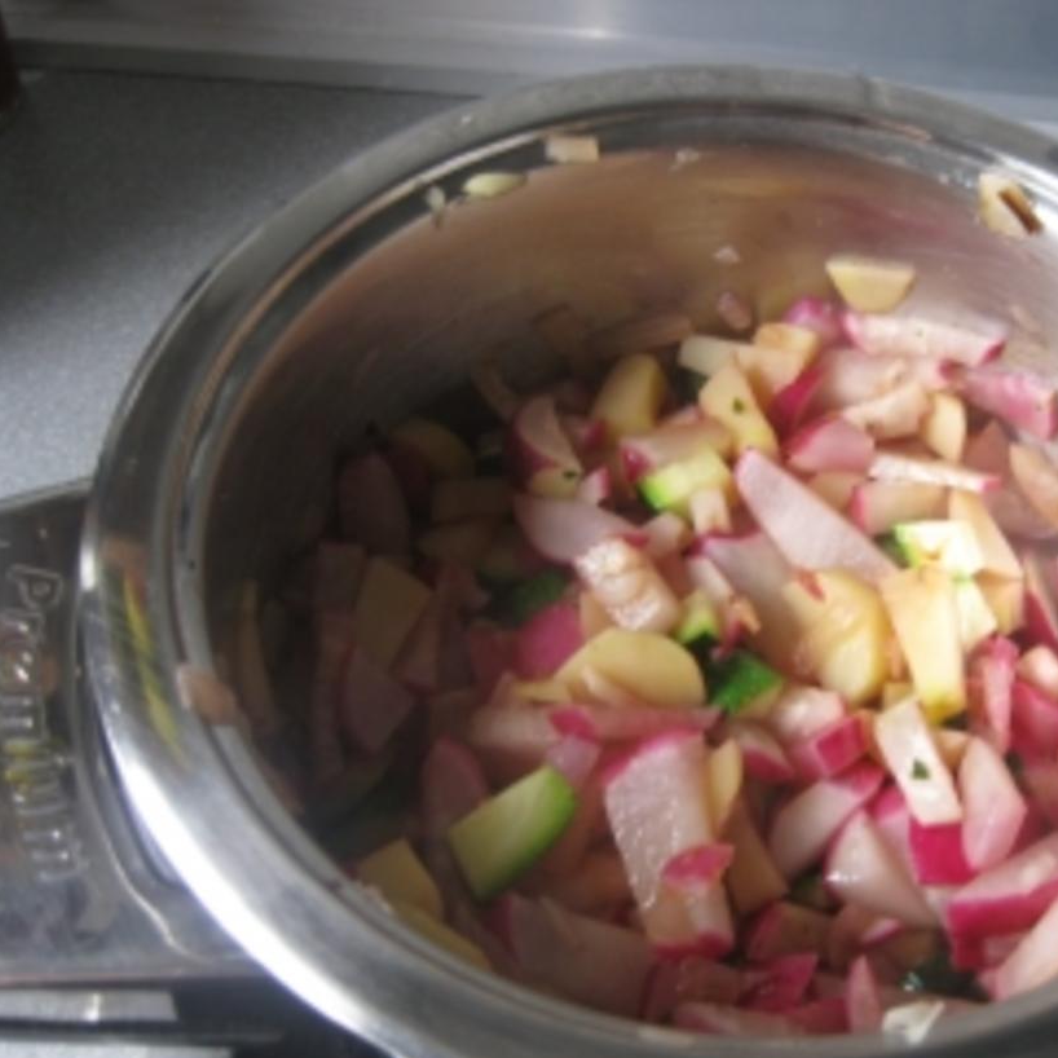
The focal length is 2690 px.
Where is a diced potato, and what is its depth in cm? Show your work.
Location: (929, 636)
Edges: (911, 569), (948, 717)
Size in pixels = sqrt((948 - 911)**2 + (717 - 569)**2) = 153 px
True size ~ 2.6 cm
Distance = focal length * true size / size in pixels = 2690 * 2.6 / 153 = 45.7 cm
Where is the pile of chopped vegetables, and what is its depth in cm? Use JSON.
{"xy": [755, 675], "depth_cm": 45.0}
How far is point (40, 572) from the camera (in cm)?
40.2
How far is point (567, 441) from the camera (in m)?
0.47
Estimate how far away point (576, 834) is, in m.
0.43
